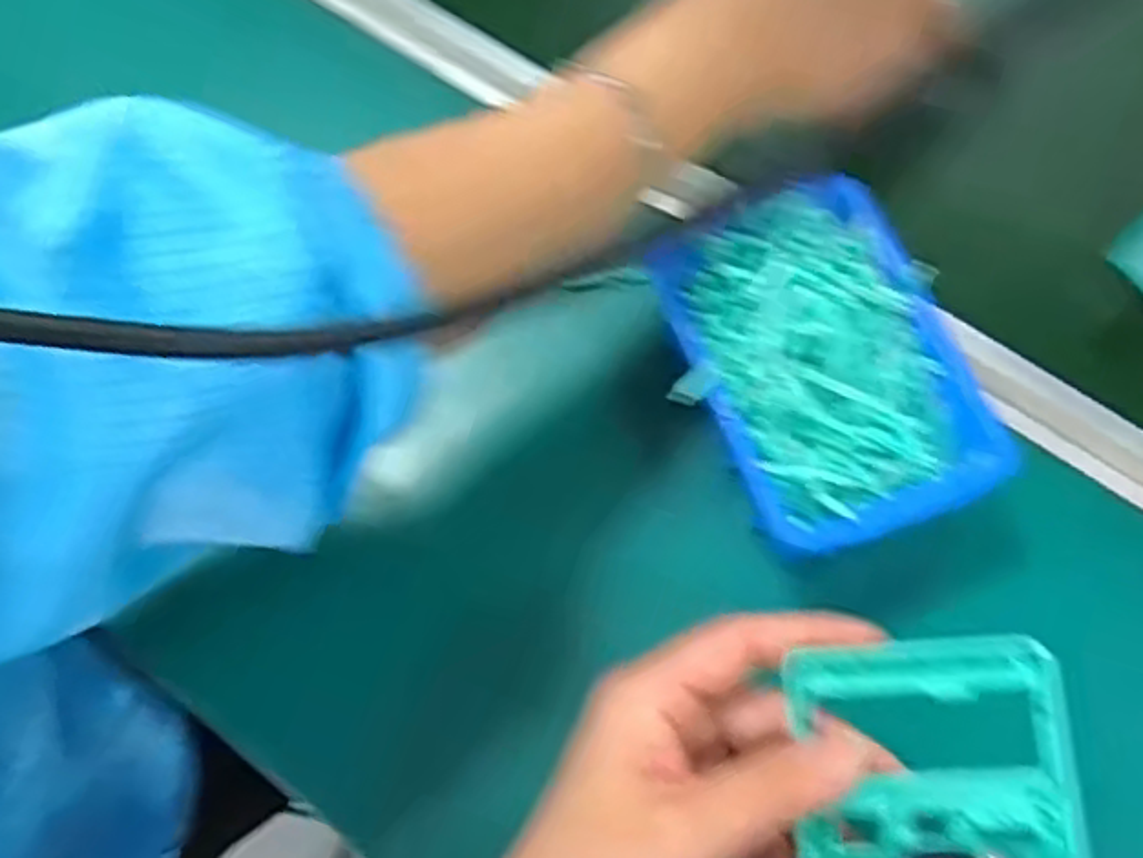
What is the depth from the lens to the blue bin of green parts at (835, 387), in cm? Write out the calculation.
Edge pixels: (743, 209), (910, 527)
True size parallel to the image plane ≈ 14.4 cm
Size in the image = √((910 - 743)² + (527 - 209)²) = 359 px
Focal length ≈ 1060 px
Distance = focal length · true size / size in the image = 1060 · 14.4 / 359 = 42.5 cm
